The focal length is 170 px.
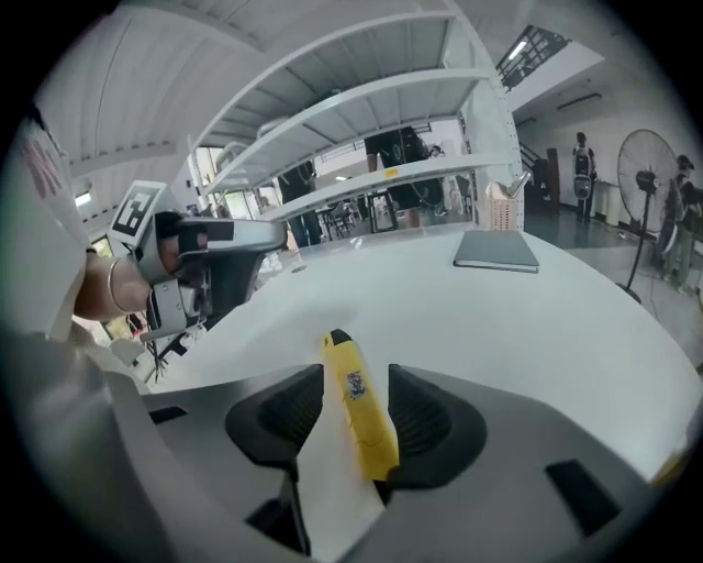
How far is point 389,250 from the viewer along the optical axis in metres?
0.480

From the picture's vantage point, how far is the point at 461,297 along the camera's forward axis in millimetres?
213

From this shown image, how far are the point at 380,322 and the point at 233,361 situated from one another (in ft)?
0.770

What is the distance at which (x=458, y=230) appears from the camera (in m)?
1.083

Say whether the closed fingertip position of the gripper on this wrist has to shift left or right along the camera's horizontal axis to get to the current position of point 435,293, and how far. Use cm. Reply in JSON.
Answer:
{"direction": "right", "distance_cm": 13.1}

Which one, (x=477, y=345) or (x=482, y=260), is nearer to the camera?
(x=477, y=345)

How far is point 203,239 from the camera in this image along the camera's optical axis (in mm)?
118

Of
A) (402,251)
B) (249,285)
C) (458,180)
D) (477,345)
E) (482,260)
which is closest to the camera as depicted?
(477,345)

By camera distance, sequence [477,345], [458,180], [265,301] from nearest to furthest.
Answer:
[477,345] < [265,301] < [458,180]

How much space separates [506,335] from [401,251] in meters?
0.340

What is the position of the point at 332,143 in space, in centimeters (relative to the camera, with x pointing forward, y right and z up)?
(107.4, -17.7, 110.6)

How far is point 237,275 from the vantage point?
6.67 inches

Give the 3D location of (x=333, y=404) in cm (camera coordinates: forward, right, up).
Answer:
(13.0, -1.9, -10.8)

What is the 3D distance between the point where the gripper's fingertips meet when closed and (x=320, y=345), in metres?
0.112

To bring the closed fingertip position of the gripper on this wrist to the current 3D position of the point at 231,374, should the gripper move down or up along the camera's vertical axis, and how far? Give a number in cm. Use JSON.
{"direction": "down", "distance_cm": 7.6}

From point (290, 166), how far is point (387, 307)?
1661mm

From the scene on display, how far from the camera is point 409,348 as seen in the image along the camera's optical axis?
168mm

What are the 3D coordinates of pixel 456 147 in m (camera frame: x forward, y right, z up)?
(3.140, 2.591, 3.475)

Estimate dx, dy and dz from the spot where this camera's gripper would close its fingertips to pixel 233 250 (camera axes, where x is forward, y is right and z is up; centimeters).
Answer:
(3.1, -11.0, 8.6)

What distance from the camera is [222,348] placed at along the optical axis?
9.88 inches

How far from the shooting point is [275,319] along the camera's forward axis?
0.978 feet

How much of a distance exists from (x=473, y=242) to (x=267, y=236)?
0.425m

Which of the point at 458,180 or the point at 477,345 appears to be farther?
the point at 458,180

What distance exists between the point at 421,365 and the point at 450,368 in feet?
0.092

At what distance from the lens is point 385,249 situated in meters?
0.498

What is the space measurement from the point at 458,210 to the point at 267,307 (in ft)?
14.381

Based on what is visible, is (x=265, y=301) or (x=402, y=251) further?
(x=402, y=251)
